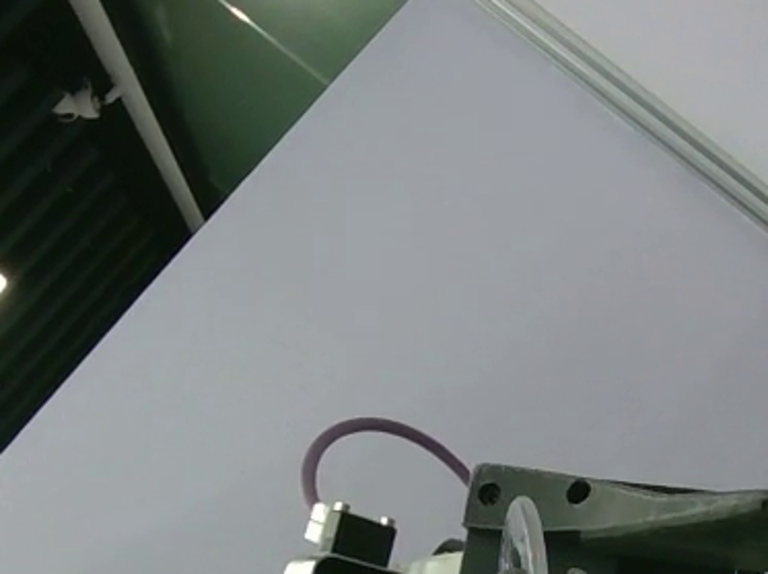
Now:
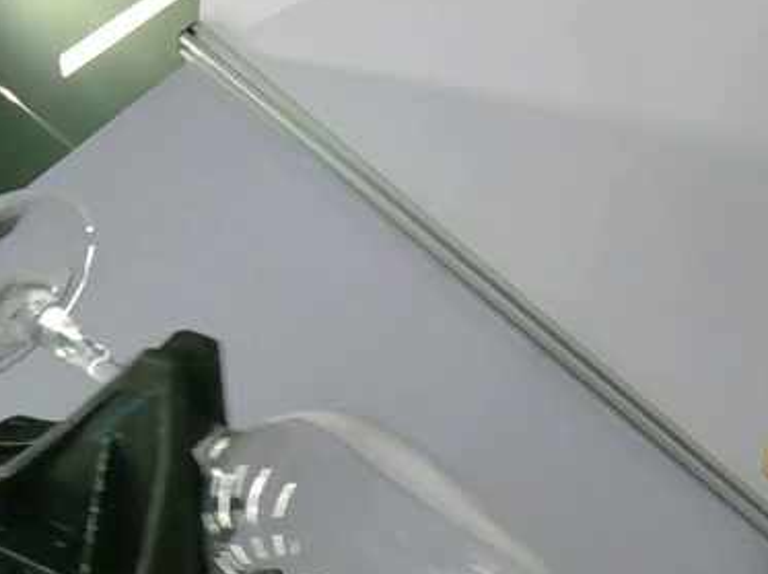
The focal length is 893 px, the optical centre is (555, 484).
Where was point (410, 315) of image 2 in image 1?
[661, 224]
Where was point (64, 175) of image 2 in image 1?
[325, 118]
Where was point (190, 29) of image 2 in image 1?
out of view
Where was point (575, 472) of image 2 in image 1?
out of view
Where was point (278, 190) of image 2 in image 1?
[527, 102]
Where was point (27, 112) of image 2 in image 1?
[266, 37]
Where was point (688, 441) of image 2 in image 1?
out of view
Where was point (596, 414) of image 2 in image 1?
out of view
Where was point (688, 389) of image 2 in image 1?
out of view
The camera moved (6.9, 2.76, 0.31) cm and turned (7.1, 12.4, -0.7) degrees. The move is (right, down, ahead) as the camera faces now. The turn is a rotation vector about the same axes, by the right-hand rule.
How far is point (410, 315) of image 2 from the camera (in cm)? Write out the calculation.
Same point in image 1: (661, 224)
Lens distortion: small
With the camera's turn undone = (661, 224) rotated by (-7.1, -12.4, 0.7) degrees = (469, 341)
Disparity in x = 469 − 410 = 59 px
Pixels from centre = 469 − 555 = -86 px
Depth = (focal length × move right − pixels from centre × move ahead) / disparity = (893 × 6.9 − (-86) × 0.31) / 59 = (6161.7 − (-26.66)) / 59 = 6188.36 / 59 = 104.9 cm
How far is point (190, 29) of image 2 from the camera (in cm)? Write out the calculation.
Same point in image 1: out of view, so can't triangulate
Depth ≈ 97.7 cm
